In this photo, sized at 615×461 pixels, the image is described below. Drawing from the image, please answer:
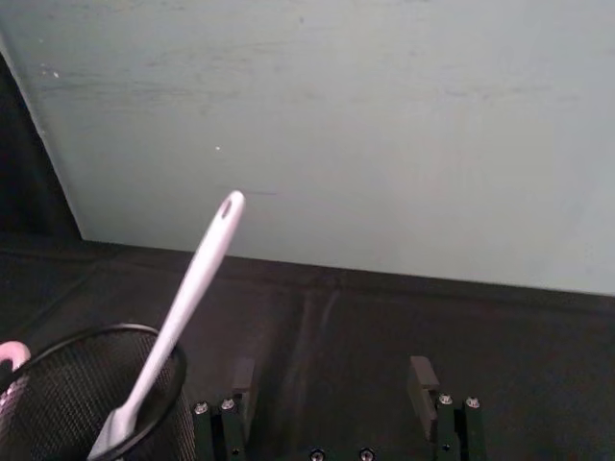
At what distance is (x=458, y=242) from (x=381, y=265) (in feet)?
0.519

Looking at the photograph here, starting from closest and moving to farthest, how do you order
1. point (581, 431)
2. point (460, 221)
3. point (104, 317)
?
point (581, 431) < point (104, 317) < point (460, 221)

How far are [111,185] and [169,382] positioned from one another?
2.553ft

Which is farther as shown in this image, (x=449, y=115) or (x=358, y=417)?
(x=449, y=115)

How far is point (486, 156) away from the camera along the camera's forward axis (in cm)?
63.5

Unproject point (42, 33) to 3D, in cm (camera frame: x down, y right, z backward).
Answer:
(-37.5, -49.9, -70.9)

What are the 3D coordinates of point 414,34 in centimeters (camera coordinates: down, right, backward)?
(-29.9, 16.3, -57.0)

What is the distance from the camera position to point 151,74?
27.45 inches

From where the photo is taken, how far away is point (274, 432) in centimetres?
27.4

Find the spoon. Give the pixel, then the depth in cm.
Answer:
[183,306], 17.0 cm

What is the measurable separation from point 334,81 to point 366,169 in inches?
6.45

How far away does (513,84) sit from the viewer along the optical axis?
57.4 centimetres

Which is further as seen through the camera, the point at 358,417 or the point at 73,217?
the point at 73,217

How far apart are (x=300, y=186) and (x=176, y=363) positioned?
568mm

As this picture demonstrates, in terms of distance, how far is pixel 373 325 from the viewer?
0.354 metres

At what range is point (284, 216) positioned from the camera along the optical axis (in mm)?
782

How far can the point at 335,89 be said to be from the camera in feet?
2.086

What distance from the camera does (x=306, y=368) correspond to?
12.55 inches
